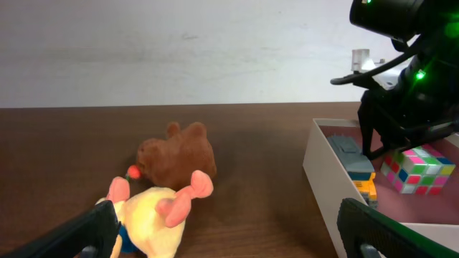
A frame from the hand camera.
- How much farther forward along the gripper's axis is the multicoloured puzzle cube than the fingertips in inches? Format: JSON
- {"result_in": 7.6}
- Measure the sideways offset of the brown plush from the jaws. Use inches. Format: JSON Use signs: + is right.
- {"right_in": -3.1}
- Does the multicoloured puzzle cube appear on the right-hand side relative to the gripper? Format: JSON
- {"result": true}
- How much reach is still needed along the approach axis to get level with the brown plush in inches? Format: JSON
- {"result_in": 8.0}
